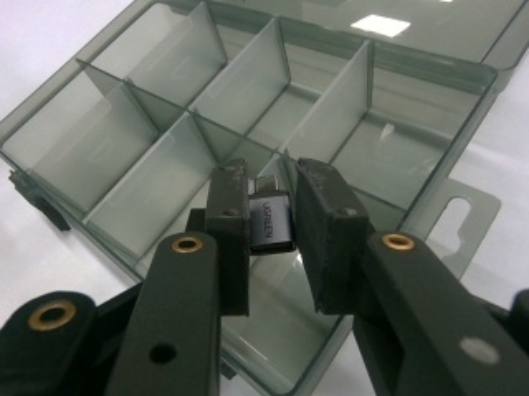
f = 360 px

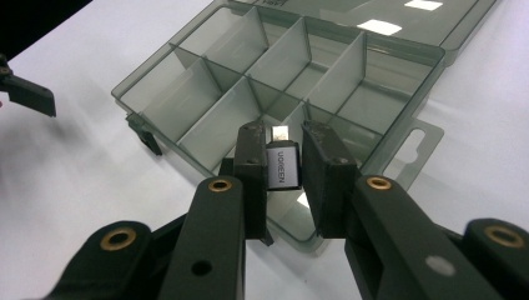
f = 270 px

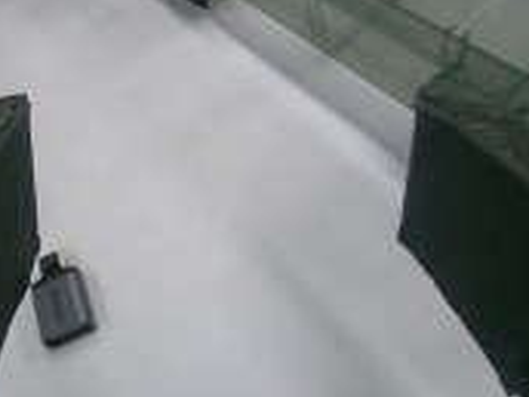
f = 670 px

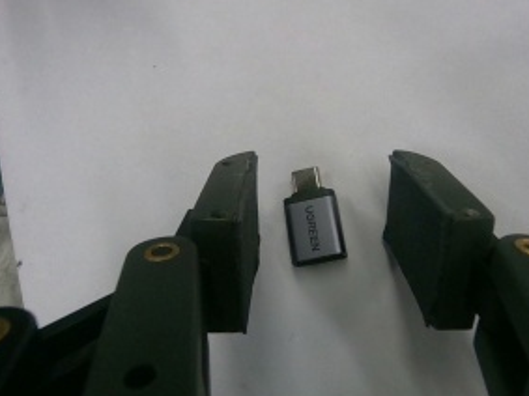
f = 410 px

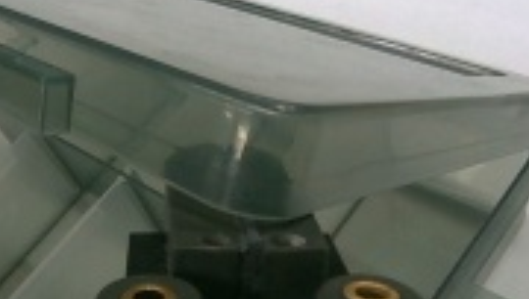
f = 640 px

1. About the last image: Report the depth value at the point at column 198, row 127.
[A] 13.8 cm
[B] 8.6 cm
B
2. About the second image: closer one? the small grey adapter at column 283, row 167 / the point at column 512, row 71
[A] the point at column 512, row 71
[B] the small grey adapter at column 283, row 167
B
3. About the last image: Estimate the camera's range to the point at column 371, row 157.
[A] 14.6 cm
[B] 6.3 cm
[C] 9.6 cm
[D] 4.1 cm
C
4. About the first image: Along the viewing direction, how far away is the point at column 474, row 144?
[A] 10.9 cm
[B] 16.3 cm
B
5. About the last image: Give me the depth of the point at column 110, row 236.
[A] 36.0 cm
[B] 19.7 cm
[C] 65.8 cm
B
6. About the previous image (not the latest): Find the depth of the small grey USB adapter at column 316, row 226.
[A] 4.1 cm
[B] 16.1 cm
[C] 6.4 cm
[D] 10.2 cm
D
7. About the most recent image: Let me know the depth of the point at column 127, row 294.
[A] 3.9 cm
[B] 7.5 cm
B
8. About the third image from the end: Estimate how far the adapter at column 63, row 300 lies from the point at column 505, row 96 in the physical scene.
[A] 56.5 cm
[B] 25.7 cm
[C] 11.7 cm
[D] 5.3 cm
C
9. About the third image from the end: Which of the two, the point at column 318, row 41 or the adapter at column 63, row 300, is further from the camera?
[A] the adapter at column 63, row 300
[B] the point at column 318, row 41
B
